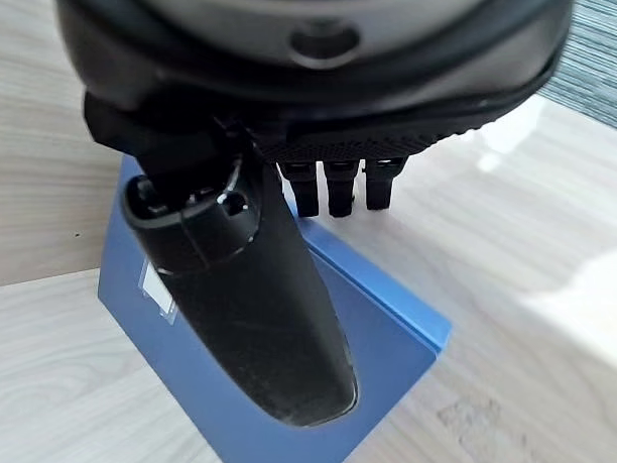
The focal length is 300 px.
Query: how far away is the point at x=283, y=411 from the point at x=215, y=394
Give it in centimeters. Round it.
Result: Approx. 18cm
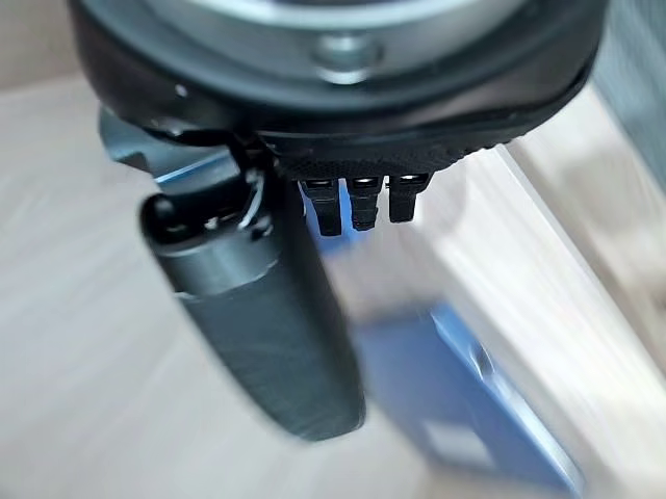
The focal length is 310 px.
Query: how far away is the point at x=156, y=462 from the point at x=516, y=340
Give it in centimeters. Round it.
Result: Approx. 37cm
